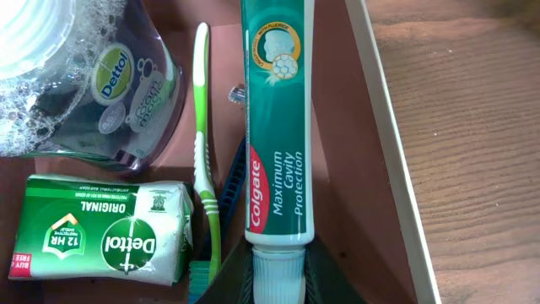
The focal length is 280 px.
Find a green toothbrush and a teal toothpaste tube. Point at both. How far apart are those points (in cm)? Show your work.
Green toothbrush: pixel (203, 268), depth: about 15.1 cm
Teal toothpaste tube: pixel (278, 19), depth: about 7.6 cm
Gap in the image plane: about 10.8 cm
Depth gap = 15.1 - 7.6 = 7.5 cm
Straight-line distance = sqrt(gap in the image plane^2 + depth gap^2) = sqrt(10.8^2 + 7.5^2) = 13.1 cm
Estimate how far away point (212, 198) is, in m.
0.170
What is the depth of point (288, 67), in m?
0.076
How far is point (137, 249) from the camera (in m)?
0.140
